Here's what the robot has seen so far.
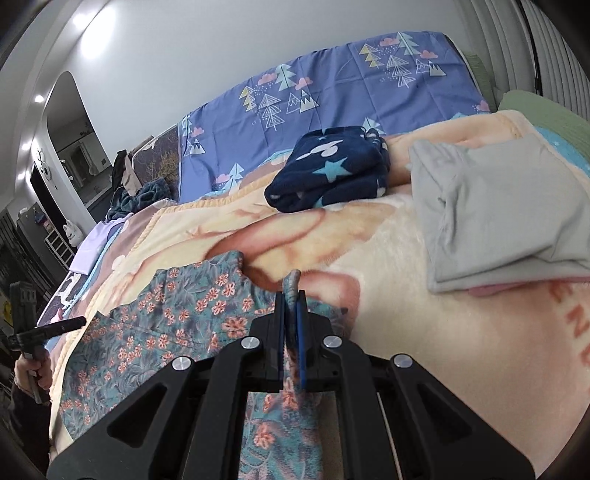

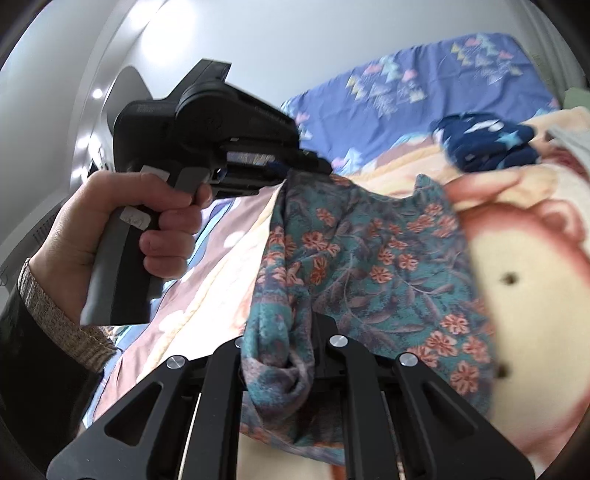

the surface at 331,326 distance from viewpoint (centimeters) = 9.7
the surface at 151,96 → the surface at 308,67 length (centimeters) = 152.0
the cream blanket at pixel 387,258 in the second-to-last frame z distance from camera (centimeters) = 20.7
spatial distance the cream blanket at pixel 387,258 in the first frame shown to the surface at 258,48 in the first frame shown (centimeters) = 120.8
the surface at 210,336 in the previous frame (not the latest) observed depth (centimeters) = 21.4
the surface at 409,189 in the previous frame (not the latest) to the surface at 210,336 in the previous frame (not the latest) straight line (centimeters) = 35.9
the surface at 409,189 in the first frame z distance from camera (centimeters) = 33.6
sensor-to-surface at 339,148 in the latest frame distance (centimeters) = 97.6
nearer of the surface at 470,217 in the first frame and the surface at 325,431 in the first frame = surface at 325,431 in the first frame
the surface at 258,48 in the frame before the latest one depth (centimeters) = 84.3
